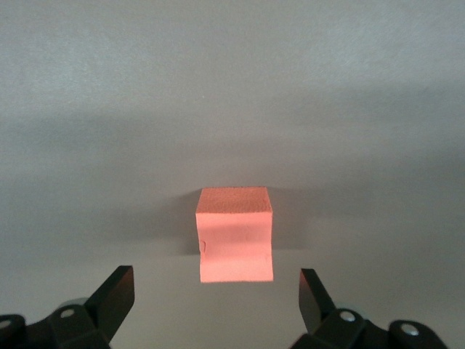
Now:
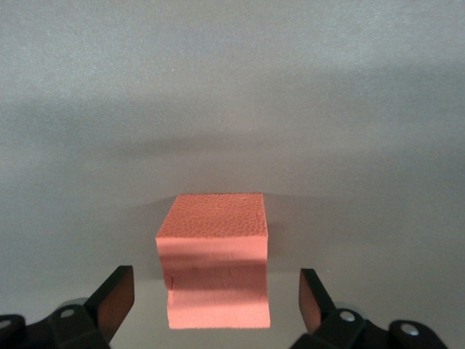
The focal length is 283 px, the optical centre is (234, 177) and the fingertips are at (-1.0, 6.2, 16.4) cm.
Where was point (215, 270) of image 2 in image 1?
[236, 236]
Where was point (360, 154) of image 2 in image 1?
[342, 157]
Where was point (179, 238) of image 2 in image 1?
[212, 214]
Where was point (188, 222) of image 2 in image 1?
[216, 205]
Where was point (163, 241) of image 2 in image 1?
[201, 215]
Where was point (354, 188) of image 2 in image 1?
[335, 183]
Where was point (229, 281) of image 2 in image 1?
[245, 245]
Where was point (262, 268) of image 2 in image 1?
[268, 235]
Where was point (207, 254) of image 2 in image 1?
[231, 225]
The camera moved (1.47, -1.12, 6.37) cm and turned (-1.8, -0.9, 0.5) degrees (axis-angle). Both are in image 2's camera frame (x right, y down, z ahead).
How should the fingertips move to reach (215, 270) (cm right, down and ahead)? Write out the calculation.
Same point in image 1: (236, 236)
Lens distortion: small
Corrected for the turn = (236, 236) rotated by (1.8, 0.9, -0.5) degrees = (241, 227)
Disparity in y = 227 − 270 = -43 px
Pixels from centre = 227 − 177 = 50 px
Depth = (focal length × move down − pixels from centre × move ahead) / disparity = (283 × (-1.12) − 50 × 6.37) / (-43) = (-316.96 − 318.5) / (-43) = -635.46 / (-43) = 14.8 cm
Right of the camera = (x − centre x) × depth / focal length = (215 − 234) × 14.8 / 283 = -1.0 cm
Down from the camera = (y − centre y) × depth / focal length = (270 − 177) × 14.8 / 283 = 4.9 cm
From the fingertips = (right, down, depth) − fingertips = (-1.0, 4.9, 14.8) − (-1.0, 6.2, 16.4) = (0.0, -1.3, -1.6) cm
Between the fingers? maybe
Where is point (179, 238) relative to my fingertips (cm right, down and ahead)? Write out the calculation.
Same point in image 1: (212, 214)
Lens distortion: small
Corrected for the turn = (212, 214) rotated by (1.8, 0.9, -0.5) degrees = (217, 205)
Disparity in x = 217 − 179 = 38 px
Pixels from centre = 217 − 234 = -17 px
Depth = (focal length × move right − pixels from centre × move ahead) / disparity = (283 × 1.47 − (-17) × 6.37) / 38 = (416.01 − (-108.29)) / 38 = 524.3 / 38 = 13.8 cm
Right of the camera = (x − centre x) × depth / focal length = (179 − 234) × 13.8 / 283 = -2.7 cm
Down from the camera = (y − centre y) × depth / focal length = (238 − 177) × 13.8 / 283 = 3.0 cm
From the fingertips = (right, down, depth) − fingertips = (-2.7, 3.0, 13.8) − (-1.0, 6.2, 16.4) = (-1.7, -3.2, -2.6) cm
Between the fingers? no
